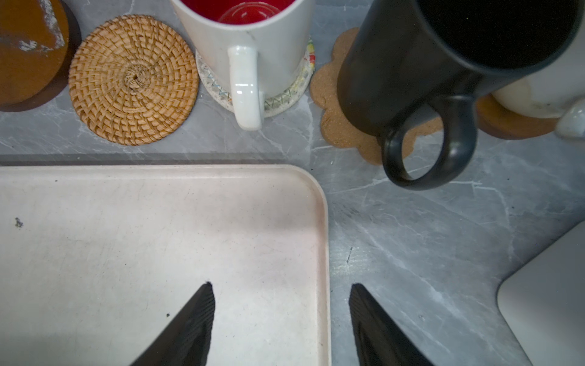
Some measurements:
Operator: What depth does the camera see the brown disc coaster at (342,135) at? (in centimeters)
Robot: Around 17.9 cm
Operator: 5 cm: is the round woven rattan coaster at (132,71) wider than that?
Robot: Yes
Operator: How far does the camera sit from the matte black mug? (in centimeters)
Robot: Around 8.6 cm
